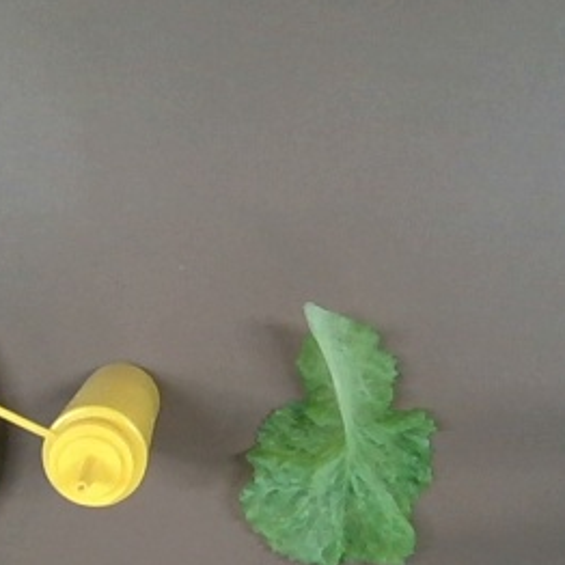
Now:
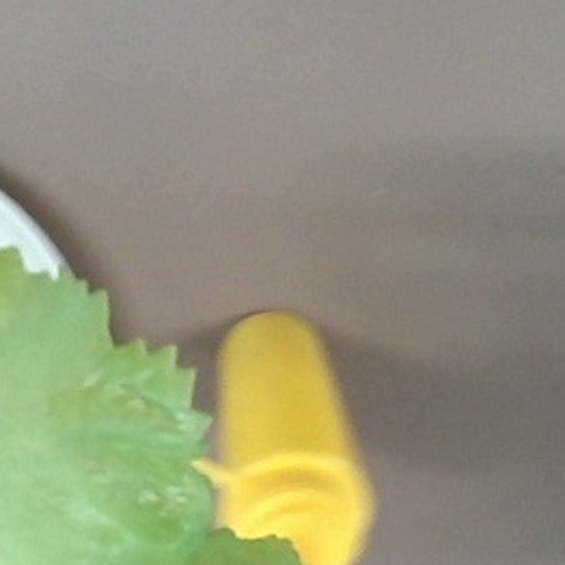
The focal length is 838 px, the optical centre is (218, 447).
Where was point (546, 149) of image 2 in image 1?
[296, 217]
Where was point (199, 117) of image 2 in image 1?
[52, 224]
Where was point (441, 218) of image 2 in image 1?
[233, 274]
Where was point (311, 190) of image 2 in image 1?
[138, 265]
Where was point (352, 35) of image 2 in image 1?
[148, 158]
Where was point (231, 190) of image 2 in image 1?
[82, 272]
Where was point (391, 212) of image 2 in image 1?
[197, 274]
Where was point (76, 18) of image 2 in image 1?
out of view
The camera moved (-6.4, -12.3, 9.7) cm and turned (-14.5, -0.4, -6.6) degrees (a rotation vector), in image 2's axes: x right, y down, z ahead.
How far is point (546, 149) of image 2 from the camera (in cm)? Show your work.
In image 1: (296, 217)
Lens distortion: small
With the camera's turn undone = (296, 217) rotated by (14.5, 0.4, 6.6) degrees = (353, -21)
Parallax in x = 353 - 546 = -193 px
Pixels from centre = 353 - 218 = 135 px
Depth = (focal length * move right - pixels from centre * move ahead) / parallax = (838 * (-6.4) - 135 * 9.7) / (-193) = (-5363.2 - 1309.5) / (-193) = -6672.7 / (-193) = 34.6 cm
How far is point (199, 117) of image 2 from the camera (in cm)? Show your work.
In image 1: (52, 224)
Lens distortion: small
With the camera's turn undone = (52, 224) rotated by (14.5, 0.4, 6.6) degrees = (83, -45)
Parallax in y = -45 - 117 = -162 px
Pixels from centre = -45 - 447 = -492 px
Depth = (focal length * move down - pixels from centre * move ahead) / parallax = (838 * (-12.3) - (-492) * 9.7) / (-162) = (-10307.4 - (-4772.4)) / (-162) = -5535 / (-162) = 34.2 cm
